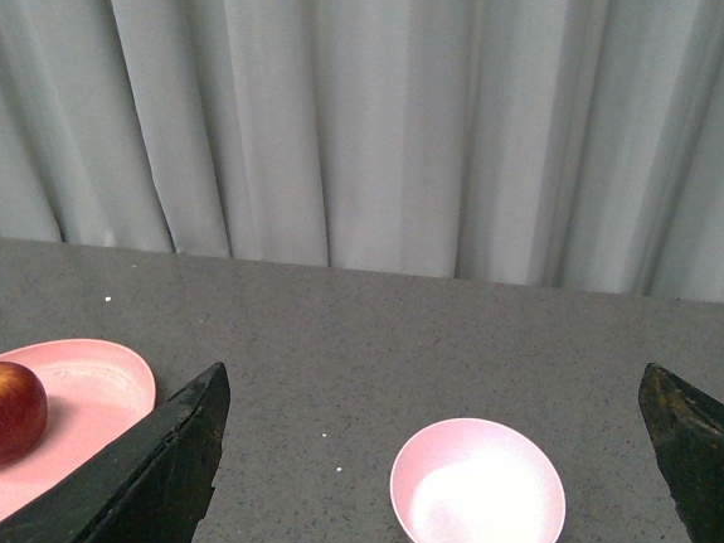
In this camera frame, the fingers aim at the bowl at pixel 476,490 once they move down.
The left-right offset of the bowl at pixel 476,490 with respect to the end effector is 67 millimeters right.
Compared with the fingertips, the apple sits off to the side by 314 millimeters left.
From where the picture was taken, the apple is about 408 millimeters away.
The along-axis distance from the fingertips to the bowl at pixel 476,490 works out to 181 millimeters.
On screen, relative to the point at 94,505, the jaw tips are higher.
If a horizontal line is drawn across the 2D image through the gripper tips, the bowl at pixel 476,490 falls below it.
